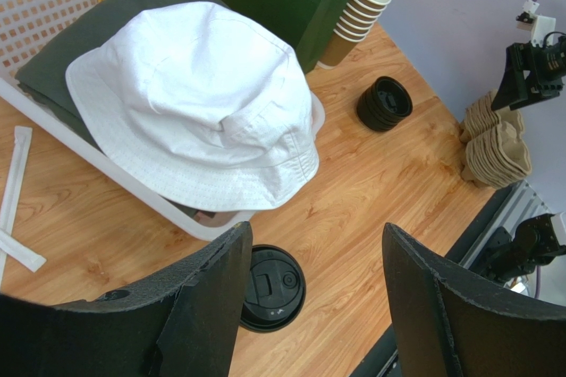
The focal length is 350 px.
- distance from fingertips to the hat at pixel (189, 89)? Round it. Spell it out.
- twenty-three centimetres
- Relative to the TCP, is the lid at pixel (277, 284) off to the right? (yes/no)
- no
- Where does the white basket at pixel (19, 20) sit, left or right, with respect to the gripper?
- left
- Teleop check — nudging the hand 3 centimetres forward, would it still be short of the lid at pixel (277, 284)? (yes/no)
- yes
